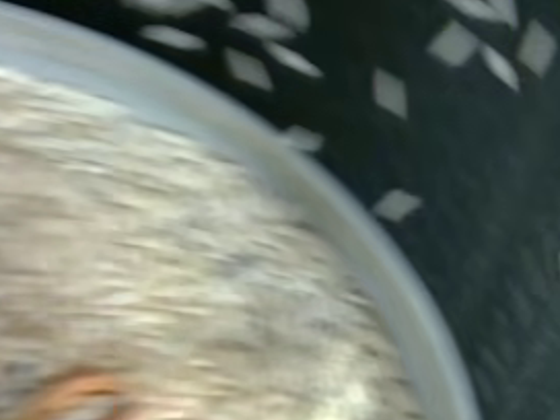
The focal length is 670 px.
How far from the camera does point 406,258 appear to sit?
0.421 feet

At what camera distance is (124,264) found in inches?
4.80

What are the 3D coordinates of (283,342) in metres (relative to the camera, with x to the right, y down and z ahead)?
(0.001, 0.025, 0.126)

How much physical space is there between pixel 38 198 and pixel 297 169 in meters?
0.04

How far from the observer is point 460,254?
0.13 metres

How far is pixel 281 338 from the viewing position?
4.94 inches

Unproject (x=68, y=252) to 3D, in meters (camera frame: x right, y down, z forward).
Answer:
(-0.036, 0.008, 0.121)

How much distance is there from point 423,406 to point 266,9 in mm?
80

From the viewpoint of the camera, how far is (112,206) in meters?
0.12

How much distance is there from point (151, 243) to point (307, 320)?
0.03 metres

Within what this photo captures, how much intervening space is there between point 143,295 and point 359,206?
1.67 inches

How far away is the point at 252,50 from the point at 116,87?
24 mm

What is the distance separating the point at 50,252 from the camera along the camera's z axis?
0.398 feet

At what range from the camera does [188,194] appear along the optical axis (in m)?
0.12

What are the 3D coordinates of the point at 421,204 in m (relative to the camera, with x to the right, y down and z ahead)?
(0.027, -0.001, 0.127)

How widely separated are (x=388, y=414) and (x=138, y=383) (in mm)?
48

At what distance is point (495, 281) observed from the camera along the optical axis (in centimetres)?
13.1

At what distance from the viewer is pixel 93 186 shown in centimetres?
11.9
